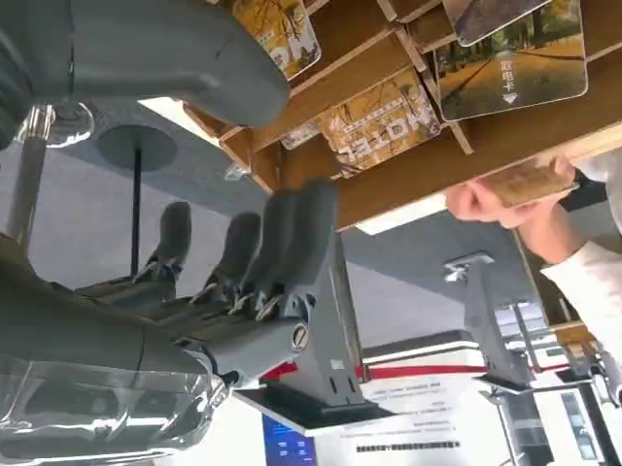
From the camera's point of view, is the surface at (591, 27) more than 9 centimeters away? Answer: yes
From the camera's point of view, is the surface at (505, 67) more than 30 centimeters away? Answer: no
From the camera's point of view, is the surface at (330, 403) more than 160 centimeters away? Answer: no
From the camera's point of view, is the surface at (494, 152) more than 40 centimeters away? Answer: no
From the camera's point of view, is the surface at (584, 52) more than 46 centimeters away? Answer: no
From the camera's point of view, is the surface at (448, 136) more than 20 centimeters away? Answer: yes
